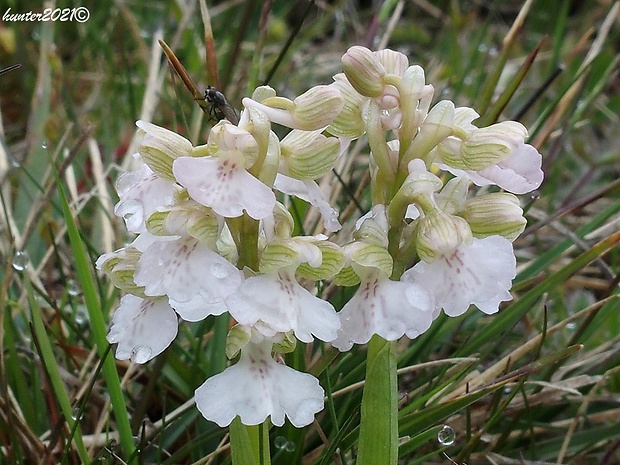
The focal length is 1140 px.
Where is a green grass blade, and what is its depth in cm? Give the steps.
Position in the image: (96, 322)
Opposite edges: (54, 170), (130, 454)
Apparent span = sqrt((130 - 54)^2 + (454 - 170)^2) = 294 px
Actual span ≈ 3.7 cm
Depth = focal length * actual span / apparent span = 1140 * 3.7 / 294 = 14.3 cm
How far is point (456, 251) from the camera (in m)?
0.126
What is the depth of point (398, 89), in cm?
13.1
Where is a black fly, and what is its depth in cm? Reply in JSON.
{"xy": [220, 106], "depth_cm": 15.2}
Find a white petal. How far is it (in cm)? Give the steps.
Position in the image: (260, 392)
Opposite edges: (196, 390), (323, 393)
Apparent span = sqrt((323 - 196)^2 + (393 - 390)^2) = 127 px
Actual span ≈ 1.4 cm
Depth = focal length * actual span / apparent span = 1140 * 1.4 / 127 = 12.6 cm
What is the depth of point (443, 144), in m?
0.133
